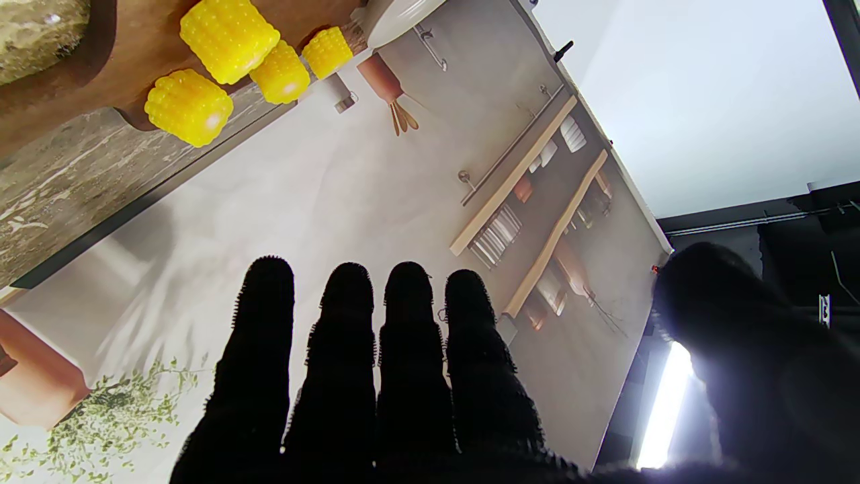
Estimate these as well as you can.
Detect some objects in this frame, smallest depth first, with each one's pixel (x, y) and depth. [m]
brown wooden cutting board: [125, 46], 0.177 m
yellow corn piece: [231, 38], 0.196 m
yellow corn piece: [185, 104], 0.229 m
yellow corn piece: [282, 77], 0.304 m
yellow corn piece: [328, 50], 0.359 m

